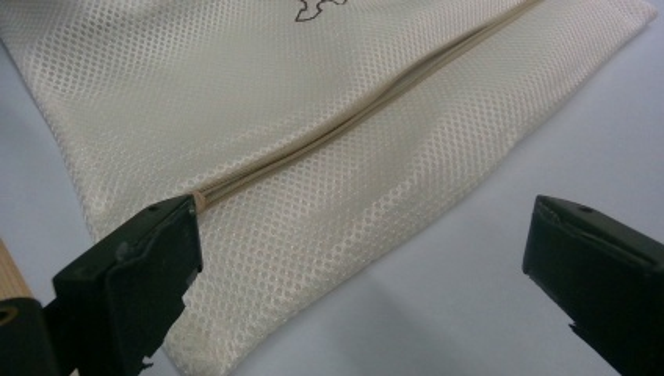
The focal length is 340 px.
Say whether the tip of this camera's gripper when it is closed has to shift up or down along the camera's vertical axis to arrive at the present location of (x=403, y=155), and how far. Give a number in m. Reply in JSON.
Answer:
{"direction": "up", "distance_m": 0.025}

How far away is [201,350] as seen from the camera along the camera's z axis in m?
0.124

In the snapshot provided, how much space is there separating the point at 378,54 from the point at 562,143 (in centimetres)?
11.9

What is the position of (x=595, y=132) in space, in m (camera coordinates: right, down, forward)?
(0.155, -0.033, 0.196)

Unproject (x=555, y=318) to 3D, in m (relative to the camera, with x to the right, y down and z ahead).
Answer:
(0.092, 0.053, 0.138)

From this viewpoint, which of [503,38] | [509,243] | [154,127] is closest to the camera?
[509,243]

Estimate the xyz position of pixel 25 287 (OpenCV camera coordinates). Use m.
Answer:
(-0.131, 0.042, 0.146)

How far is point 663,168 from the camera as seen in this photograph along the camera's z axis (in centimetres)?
18.5

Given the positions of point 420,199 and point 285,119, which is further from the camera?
point 285,119

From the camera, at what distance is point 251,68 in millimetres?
213

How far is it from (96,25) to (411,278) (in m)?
0.239

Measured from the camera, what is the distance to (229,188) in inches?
6.32

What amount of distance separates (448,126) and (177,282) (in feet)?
0.488

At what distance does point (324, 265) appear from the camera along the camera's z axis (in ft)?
0.462

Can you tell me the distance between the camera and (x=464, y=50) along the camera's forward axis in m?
0.217

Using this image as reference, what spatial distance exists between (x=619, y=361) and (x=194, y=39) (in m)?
0.254

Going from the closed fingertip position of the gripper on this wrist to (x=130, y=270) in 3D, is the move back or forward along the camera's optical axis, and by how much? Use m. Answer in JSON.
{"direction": "back", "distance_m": 0.049}

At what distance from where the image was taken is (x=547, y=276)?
0.273ft

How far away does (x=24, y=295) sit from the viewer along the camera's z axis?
0.470ft

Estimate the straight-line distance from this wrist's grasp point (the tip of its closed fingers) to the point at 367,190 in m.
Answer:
0.049

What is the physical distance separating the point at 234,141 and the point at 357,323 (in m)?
0.108

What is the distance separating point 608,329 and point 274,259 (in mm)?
109

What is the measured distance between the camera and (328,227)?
0.494ft

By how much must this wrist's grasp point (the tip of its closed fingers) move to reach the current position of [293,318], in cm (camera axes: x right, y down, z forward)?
(-2.3, 4.3, 2.0)

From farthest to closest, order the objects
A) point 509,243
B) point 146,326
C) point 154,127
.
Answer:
1. point 154,127
2. point 509,243
3. point 146,326

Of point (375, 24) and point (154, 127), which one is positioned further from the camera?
point (375, 24)

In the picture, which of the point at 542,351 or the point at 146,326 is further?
the point at 542,351
